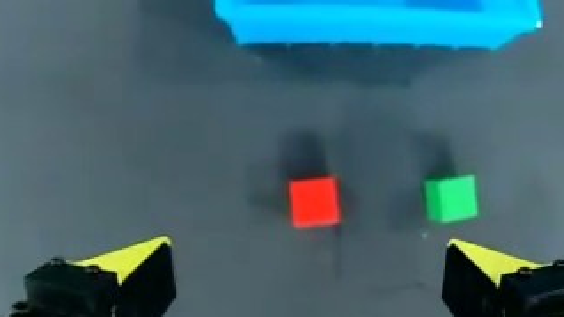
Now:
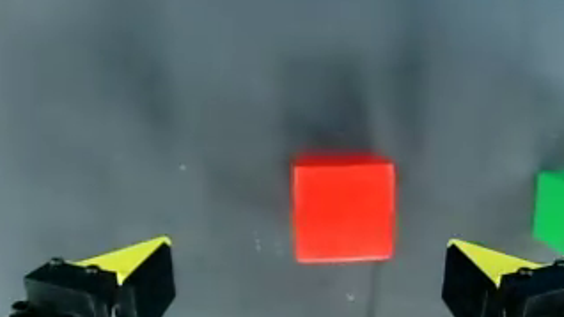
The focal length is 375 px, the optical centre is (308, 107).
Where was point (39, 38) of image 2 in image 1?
[145, 126]
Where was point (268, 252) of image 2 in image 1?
[280, 231]
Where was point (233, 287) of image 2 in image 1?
[262, 253]
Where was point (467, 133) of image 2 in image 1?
[377, 163]
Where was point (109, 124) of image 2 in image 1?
[193, 171]
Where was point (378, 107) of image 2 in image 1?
[329, 153]
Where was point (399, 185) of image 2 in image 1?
[344, 191]
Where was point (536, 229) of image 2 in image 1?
[429, 211]
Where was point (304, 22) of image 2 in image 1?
[289, 115]
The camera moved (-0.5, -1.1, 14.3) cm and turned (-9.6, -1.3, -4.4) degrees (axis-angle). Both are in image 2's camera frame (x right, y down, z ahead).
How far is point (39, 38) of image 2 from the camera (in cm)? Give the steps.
Match in image 1: (145, 126)
Lens distortion: too large to triangulate
Estimated depth ≈ 12.6 cm
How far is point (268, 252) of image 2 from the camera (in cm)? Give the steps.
Match in image 1: (280, 231)
Lens distortion: too large to triangulate
Estimated depth ≈ 13.3 cm
